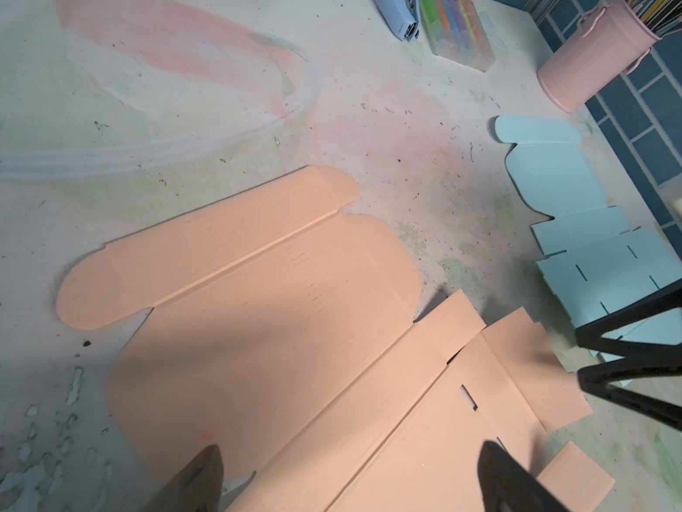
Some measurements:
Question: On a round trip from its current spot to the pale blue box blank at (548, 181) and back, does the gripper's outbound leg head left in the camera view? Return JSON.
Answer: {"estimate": "no"}

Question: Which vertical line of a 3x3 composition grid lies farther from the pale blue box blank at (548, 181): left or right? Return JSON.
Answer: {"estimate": "left"}

